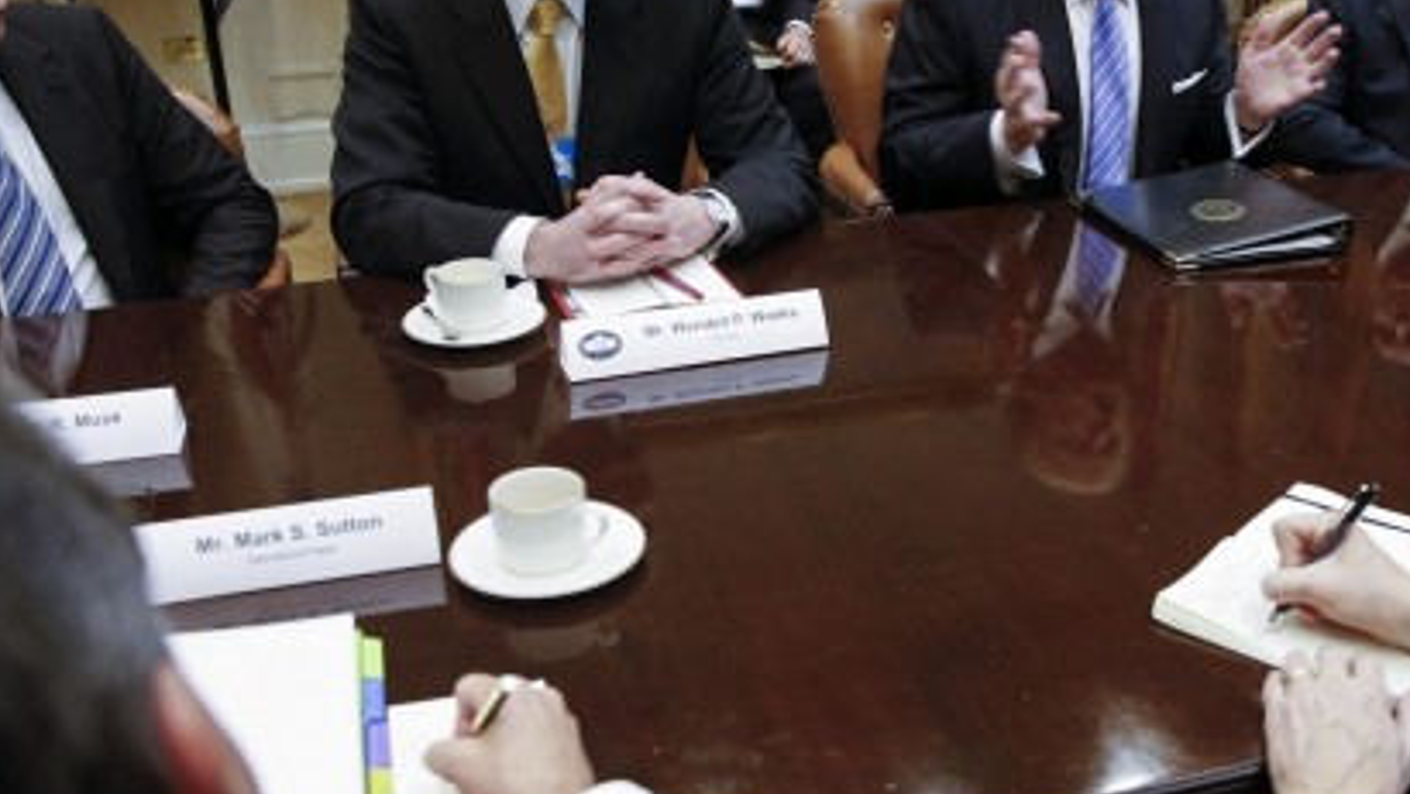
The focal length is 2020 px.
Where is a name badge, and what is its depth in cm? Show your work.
Pixel: (290, 544)
Edge pixels: (146, 565), (435, 524)
Size in pixels = sqrt((435 - 146)^2 + (565 - 524)^2) = 292 px
Physical size ≈ 19.9 cm
Depth = focal length * physical size / size in pixels = 2020 * 19.9 / 292 = 137.7 cm
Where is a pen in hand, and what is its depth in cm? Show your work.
Pixel: (1336, 537)
Edge pixels: (1270, 620), (1373, 486)
Size in pixels = sqrt((1373 - 1270)^2 + (620 - 486)^2) = 169 px
Physical size ≈ 11.5 cm
Depth = focal length * physical size / size in pixels = 2020 * 11.5 / 169 = 137.5 cm
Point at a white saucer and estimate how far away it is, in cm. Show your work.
Pixel: (558, 582)
Edge pixels: (452, 572), (644, 548)
Size in pixels = sqrt((644 - 452)^2 + (572 - 548)^2) = 193 px
Physical size ≈ 13.4 cm
Depth = focal length * physical size / size in pixels = 2020 * 13.4 / 193 = 140.2 cm
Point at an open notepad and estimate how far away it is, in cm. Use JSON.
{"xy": [1270, 637], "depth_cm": 131.5}
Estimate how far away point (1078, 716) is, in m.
1.239
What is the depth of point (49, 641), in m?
0.699
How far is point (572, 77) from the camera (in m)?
2.349
